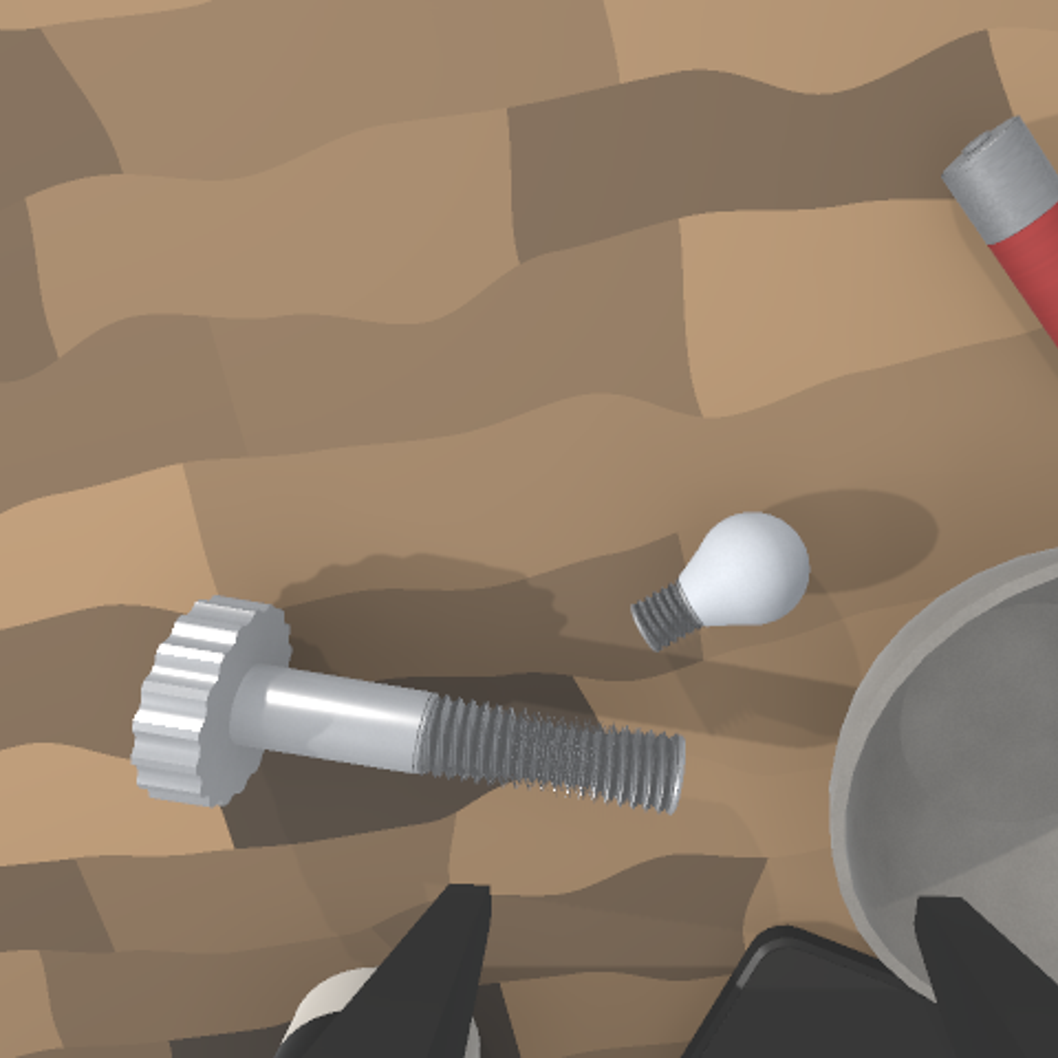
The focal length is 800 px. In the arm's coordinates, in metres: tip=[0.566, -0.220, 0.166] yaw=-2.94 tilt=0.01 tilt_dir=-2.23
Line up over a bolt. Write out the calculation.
Bolt: at (355, 721)
Where the gripper would land: (674, 632)
Gap right in the picture ≈ -0.073 m
Gap up in the picture ≈ -0.019 m
Picture right, in the arm's axes = (cos(yaw), sin(yaw)) = (cos(-2.94), sin(-2.94)) = (-0.980, -0.200)
Picture up, in the arm's axes = (-sin(yaw), cos(yaw)) = (0.200, -0.980)
Move = gap right · picture right + gap up · picture up = -0.073 · (-0.980, -0.200) + (-0.019) · (0.200, -0.980) = (0.068, 0.033) m
New position = tip + move = (0.566, -0.220) + (0.068, 0.033) = (0.634, -0.187) m
Length of the move = √(0.068² + 0.033²) = 0.076 m
Lined up before the move (within 0.02 m)? 0.076 ≥ 0.02, so no
